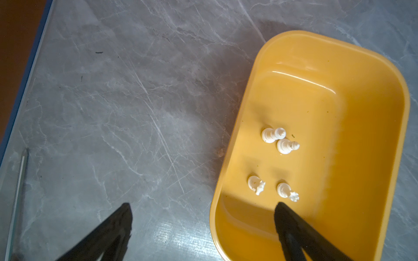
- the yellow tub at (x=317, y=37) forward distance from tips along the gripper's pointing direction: 0.12 m
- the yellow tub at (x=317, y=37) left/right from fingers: right 0.13 m
